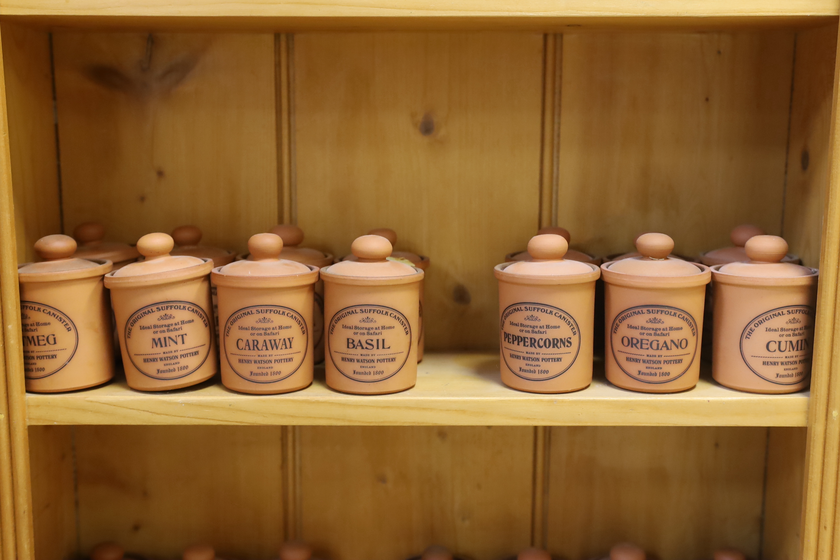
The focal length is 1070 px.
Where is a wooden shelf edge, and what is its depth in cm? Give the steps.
Pixel: (421, 406)
Edges: (27, 406), (803, 406)
Size in pixels = 803 - 27 = 776 px
Real size ≈ 48.2 cm
Depth = focal length · real size / size in pixels = 1070 · 48.2 / 776 = 66.5 cm
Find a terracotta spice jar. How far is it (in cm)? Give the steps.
Pixel: (371, 321)
Edges: (371, 235), (371, 393)
Size in pixels = 393 - 235 = 158 px
Real size ≈ 9.8 cm
Depth = focal length · real size / size in pixels = 1070 · 9.8 / 158 = 66.4 cm
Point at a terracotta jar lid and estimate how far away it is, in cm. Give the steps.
Pixel: (158, 264)
Edges: (105, 277), (211, 260)
Size in pixels = √((211 - 105)² + (277 - 260)²) = 107 px
Real size ≈ 6.7 cm
Depth = focal length · real size / size in pixels = 1070 · 6.7 / 107 = 67.0 cm
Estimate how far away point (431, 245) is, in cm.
79.5
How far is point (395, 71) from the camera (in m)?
0.777
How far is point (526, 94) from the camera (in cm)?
77.7
